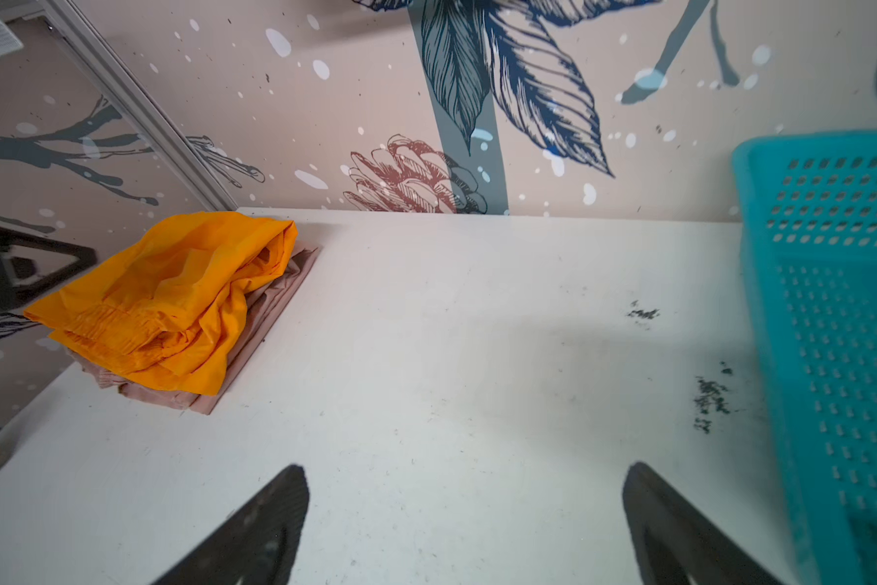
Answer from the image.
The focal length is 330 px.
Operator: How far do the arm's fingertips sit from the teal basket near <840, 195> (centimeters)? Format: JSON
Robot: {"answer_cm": 41.2}
